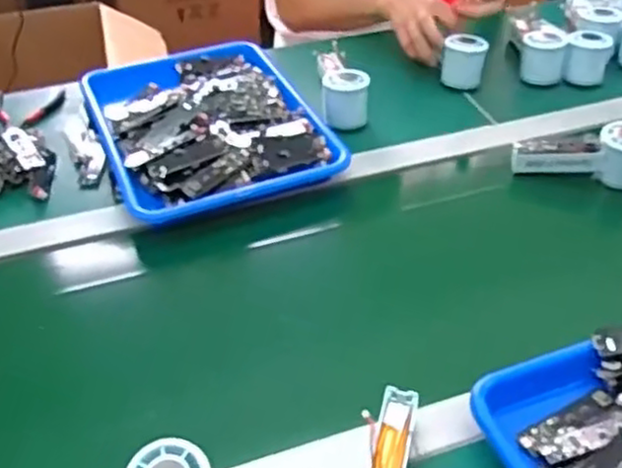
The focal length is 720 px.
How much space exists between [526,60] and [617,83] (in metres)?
0.165

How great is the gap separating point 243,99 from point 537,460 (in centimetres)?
55.0

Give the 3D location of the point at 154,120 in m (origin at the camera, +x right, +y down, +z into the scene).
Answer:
(-0.185, -0.134, 0.845)

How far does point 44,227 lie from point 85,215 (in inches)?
1.70

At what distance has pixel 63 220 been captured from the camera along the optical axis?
0.771 m

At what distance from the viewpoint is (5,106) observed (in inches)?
37.29

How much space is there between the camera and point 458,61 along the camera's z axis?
0.972m

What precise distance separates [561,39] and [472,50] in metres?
0.126

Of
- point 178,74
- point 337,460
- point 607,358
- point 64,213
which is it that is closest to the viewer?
point 337,460

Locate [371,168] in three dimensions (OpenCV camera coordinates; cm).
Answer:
(6.9, -7.6, 82.9)

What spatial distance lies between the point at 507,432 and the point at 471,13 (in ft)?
2.137

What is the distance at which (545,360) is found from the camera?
23.78 inches

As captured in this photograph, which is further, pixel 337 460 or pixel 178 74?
pixel 178 74

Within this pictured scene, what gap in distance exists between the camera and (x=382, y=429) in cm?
55.5

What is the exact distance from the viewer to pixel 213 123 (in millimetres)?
851

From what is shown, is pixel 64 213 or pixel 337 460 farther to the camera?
pixel 64 213

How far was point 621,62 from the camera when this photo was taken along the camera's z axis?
1035mm

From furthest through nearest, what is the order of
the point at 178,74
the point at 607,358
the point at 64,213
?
the point at 178,74 > the point at 64,213 > the point at 607,358

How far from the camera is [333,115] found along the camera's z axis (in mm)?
898

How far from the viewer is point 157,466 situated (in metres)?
0.492

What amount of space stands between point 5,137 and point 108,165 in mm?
140

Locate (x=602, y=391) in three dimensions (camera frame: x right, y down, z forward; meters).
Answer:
(0.237, 0.127, 0.596)

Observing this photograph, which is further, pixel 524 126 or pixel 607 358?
pixel 524 126
